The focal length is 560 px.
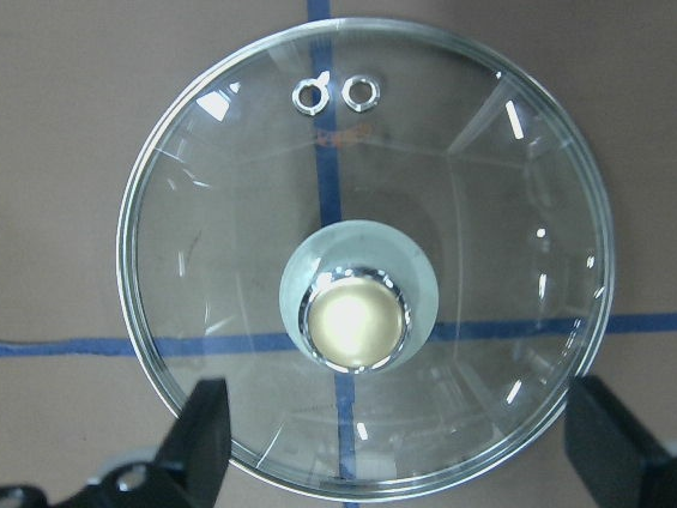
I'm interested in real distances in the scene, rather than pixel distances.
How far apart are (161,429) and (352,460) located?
11.1cm

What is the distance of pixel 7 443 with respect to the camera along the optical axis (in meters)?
0.332

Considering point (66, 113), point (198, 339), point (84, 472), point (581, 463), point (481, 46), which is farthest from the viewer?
point (84, 472)

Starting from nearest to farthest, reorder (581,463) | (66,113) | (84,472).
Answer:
1. (581,463)
2. (66,113)
3. (84,472)

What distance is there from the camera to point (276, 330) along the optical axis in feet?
0.992

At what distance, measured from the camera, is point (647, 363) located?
0.968 ft

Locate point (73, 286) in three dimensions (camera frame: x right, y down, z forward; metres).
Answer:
(-0.141, 0.018, 0.303)

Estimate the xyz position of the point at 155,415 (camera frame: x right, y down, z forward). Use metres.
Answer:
(-0.104, 0.091, 0.320)

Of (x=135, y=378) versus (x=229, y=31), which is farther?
(x=135, y=378)

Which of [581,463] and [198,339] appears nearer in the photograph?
[581,463]

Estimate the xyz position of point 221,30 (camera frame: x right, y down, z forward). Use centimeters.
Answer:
(-5.5, -10.5, 26.5)

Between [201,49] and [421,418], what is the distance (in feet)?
0.732

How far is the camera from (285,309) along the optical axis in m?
0.256

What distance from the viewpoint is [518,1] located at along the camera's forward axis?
254 millimetres

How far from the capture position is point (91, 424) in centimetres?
32.5

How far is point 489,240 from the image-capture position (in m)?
0.283

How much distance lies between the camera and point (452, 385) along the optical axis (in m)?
0.305

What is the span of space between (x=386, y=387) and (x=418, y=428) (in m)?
0.031

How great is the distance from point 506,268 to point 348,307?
10.6 centimetres

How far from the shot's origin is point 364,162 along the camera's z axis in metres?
0.277

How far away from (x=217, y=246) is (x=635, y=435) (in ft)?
0.732

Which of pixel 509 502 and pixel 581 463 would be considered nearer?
pixel 581 463

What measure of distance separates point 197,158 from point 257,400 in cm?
13.6
